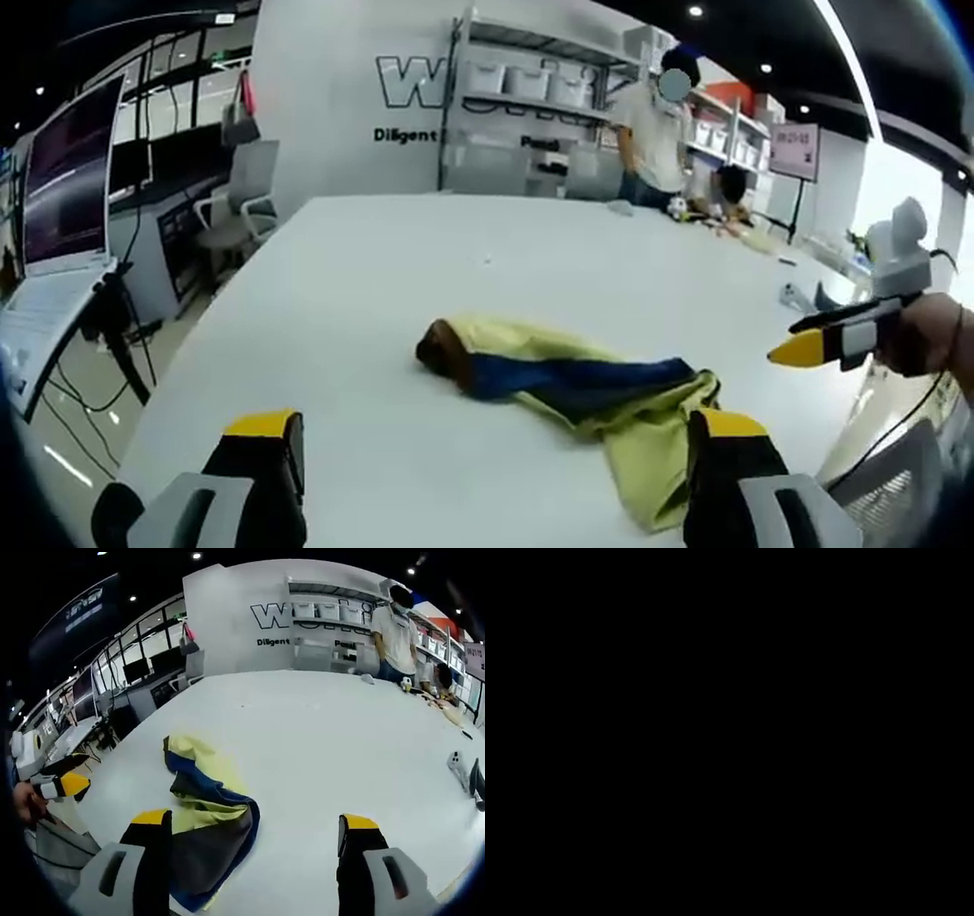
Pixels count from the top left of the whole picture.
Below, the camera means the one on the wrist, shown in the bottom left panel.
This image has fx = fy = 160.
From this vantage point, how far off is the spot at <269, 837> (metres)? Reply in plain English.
Relative to the camera, the spot at <269, 837> sits at a depth of 0.20 m.

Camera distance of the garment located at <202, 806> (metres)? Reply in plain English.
Seen from the camera, the garment located at <202, 806> lies at a depth of 0.21 m.

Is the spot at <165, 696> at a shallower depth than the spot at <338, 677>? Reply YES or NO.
NO.

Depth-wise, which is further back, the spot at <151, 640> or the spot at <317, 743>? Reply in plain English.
In this photo, of the spot at <151, 640> and the spot at <317, 743>, the more distant one is the spot at <151, 640>.

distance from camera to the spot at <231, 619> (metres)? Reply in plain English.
The distance from the camera to the spot at <231, 619> comes out to 2.07 m.

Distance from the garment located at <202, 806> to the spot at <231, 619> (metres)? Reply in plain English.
A string stretched from the spot at <231, 619> to the garment located at <202, 806> would measure 2.85 m.

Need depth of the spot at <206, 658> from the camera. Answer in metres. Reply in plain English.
In camera coordinates, the spot at <206, 658> has a depth of 2.52 m.

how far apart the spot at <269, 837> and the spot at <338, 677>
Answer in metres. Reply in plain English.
The direct distance between the spot at <269, 837> and the spot at <338, 677> works out to 0.95 m.

